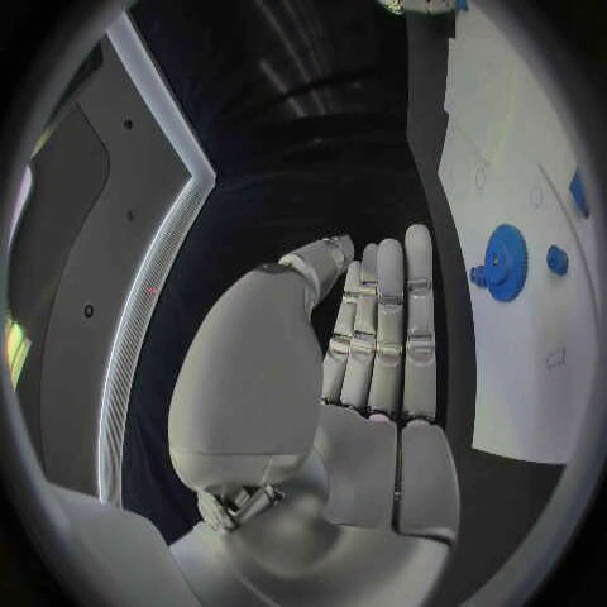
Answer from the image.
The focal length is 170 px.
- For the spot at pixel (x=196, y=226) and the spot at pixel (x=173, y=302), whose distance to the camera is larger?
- The spot at pixel (x=196, y=226)
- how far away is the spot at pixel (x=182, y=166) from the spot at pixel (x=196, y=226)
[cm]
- ~46.4 cm
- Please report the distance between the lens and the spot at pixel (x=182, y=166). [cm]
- ~99.2 cm
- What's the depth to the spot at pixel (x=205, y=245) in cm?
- ~94.9 cm
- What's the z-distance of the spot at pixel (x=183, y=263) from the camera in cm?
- ~97.9 cm
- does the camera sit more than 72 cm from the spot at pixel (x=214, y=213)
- Yes
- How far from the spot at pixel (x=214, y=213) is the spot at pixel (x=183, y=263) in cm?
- ~35.2 cm
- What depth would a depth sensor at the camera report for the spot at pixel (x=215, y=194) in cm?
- ~114.9 cm
